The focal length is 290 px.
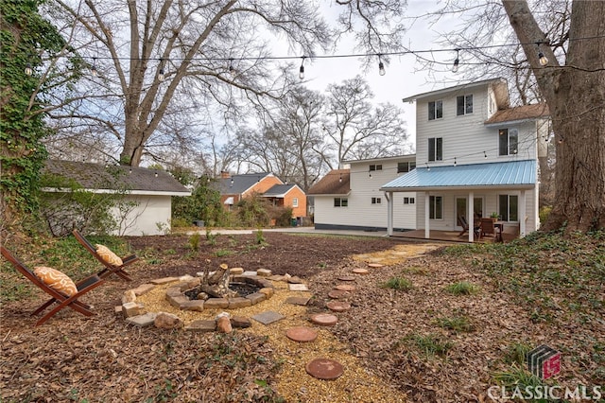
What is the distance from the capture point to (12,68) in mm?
5930

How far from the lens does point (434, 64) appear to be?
5371 millimetres

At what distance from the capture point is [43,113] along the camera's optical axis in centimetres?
644

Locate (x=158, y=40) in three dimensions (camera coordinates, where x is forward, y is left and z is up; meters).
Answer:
(12.65, 6.35, 7.10)

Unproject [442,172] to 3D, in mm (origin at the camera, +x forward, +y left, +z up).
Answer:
(12703, -6213, 1276)

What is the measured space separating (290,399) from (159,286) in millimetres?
3232

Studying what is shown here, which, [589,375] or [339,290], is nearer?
[589,375]

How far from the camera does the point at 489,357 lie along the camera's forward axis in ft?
7.68

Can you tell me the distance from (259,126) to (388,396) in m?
13.1

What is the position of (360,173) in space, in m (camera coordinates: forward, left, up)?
(16.81, -3.41, 1.63)

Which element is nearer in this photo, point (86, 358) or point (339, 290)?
point (86, 358)

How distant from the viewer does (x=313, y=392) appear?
2.01 meters

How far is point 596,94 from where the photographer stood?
5.35 m

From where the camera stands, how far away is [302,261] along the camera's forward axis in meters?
6.21

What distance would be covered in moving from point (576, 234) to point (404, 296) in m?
4.12

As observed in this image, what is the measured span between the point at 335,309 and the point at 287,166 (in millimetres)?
28229

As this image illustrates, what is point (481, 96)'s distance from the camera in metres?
12.4

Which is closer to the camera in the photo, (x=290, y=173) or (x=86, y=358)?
(x=86, y=358)

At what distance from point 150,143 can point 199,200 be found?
3674mm

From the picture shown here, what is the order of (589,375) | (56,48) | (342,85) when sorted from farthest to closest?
(342,85) → (56,48) → (589,375)

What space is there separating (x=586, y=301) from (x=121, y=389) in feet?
15.3

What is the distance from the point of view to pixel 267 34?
11.6 meters

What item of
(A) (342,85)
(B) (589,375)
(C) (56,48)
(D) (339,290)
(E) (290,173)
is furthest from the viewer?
(E) (290,173)
